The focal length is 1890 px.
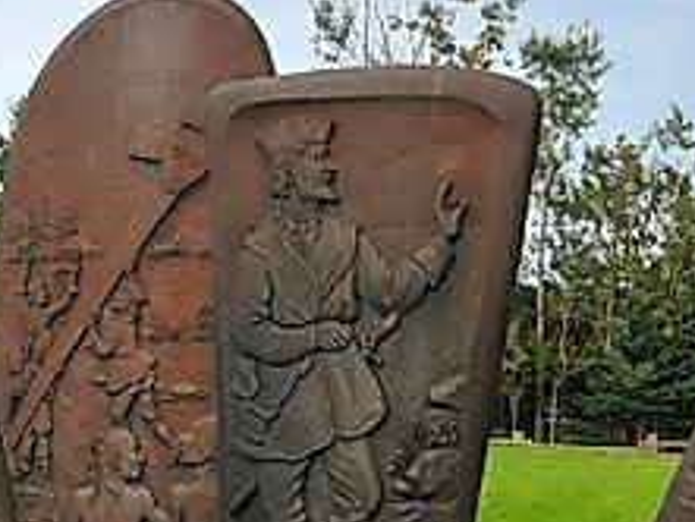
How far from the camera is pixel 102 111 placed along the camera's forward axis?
16.6 m

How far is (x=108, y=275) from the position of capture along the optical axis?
16.5 meters

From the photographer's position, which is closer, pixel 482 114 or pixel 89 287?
pixel 482 114

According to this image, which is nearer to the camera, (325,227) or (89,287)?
(325,227)

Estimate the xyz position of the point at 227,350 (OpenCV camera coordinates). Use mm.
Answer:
(-730, 544, 11452)

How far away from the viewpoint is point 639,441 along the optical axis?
1837 inches

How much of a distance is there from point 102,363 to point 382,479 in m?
5.84

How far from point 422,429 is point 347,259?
3.59ft

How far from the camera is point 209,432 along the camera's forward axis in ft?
53.4

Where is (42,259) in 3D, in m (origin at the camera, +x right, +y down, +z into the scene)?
(-2.72, -0.02, 16.66)

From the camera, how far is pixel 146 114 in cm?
1647

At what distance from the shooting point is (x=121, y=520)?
16259 mm

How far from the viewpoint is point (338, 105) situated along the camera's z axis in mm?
11316

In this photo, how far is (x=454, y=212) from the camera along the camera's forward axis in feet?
36.5

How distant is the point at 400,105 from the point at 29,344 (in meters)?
6.48

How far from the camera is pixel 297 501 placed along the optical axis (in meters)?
11.2

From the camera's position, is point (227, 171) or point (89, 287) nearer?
point (227, 171)

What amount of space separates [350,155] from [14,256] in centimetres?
632

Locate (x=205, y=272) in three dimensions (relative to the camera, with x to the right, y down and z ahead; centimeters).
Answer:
(-123, 9, 1636)

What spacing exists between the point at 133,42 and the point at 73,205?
1534mm

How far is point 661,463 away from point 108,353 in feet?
51.3
